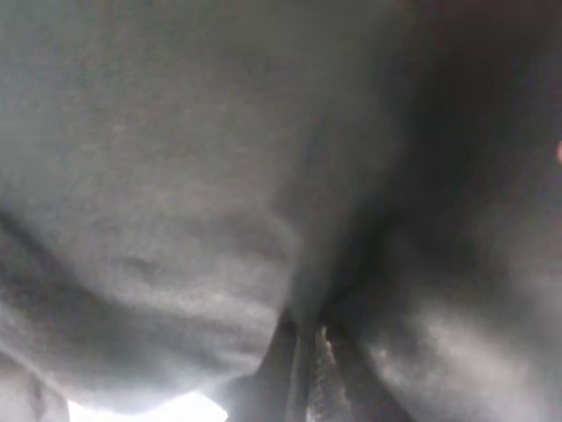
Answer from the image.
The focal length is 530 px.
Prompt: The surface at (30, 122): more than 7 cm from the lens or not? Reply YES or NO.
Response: YES

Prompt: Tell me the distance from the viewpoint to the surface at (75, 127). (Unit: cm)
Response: 12.7 cm

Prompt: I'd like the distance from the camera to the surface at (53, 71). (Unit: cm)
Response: 11.9 cm

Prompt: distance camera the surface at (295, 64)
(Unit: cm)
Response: 11.0 cm

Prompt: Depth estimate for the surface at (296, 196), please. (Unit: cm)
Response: 12.1 cm

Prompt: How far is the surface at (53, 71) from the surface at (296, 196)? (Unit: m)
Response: 0.061 m

